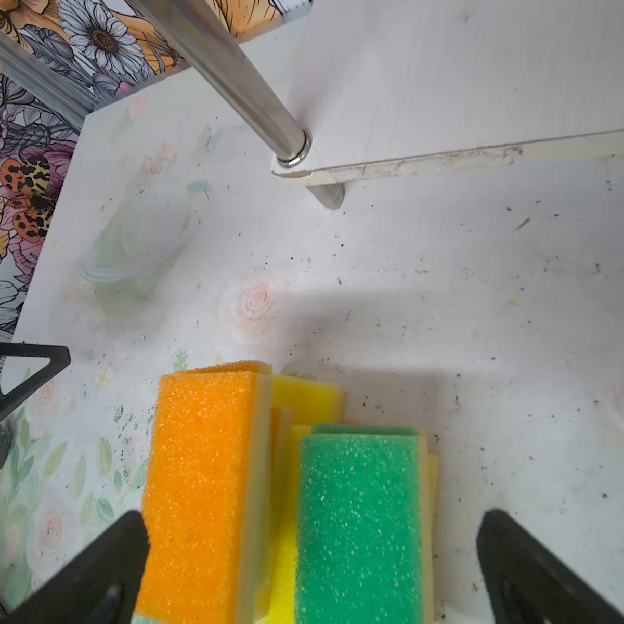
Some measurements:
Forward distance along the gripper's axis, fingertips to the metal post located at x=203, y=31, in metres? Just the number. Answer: 0.161
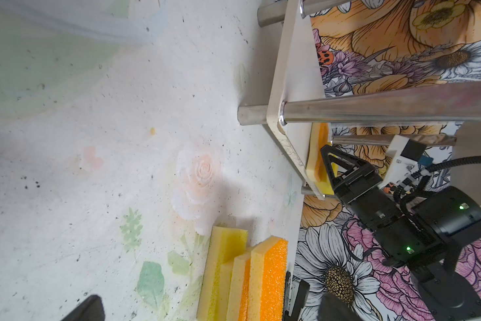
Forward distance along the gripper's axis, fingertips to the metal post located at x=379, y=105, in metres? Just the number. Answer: 0.176
